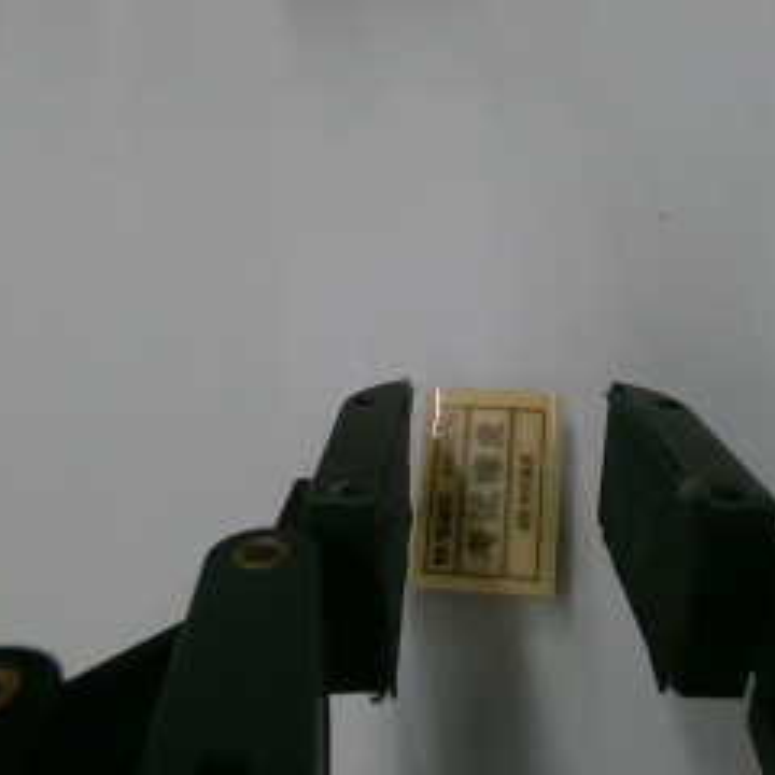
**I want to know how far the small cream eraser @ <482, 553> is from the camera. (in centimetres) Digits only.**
10.8

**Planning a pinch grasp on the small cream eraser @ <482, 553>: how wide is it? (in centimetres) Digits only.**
2.1

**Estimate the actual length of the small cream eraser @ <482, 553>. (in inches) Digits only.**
1.3

